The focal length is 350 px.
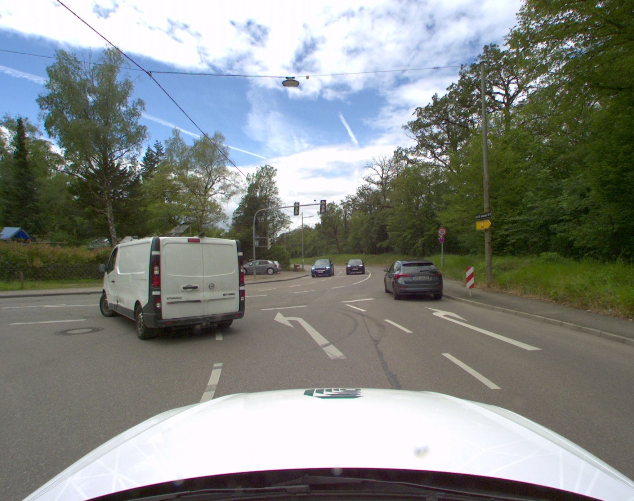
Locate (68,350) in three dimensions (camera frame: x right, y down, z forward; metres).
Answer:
(-4.21, 1.68, 6.05)

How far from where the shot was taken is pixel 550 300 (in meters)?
10.1

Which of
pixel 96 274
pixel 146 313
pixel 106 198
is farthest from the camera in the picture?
pixel 106 198

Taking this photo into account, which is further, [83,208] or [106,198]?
[83,208]

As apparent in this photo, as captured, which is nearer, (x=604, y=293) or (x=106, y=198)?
(x=604, y=293)

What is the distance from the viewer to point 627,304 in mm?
7329

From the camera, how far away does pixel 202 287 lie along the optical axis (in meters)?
6.48

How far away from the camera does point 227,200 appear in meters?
52.3

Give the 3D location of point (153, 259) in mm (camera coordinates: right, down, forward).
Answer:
(-2804, 158, 6127)

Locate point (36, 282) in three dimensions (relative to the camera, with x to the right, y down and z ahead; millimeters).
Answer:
(-15205, 1758, 19470)

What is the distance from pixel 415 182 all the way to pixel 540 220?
1052 inches

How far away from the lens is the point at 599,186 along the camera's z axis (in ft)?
39.4

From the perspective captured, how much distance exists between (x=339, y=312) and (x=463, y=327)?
3.28 meters

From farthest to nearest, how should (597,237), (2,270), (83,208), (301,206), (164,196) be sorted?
(164,196)
(83,208)
(301,206)
(2,270)
(597,237)

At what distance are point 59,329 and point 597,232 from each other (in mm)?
17656

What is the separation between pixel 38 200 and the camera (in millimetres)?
37337

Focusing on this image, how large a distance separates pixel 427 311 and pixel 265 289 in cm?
1028

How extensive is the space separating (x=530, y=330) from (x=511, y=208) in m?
15.0

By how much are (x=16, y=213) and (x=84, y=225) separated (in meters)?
15.6

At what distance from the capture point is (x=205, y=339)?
6.58 metres

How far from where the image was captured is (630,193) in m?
11.3

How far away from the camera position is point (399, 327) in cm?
738
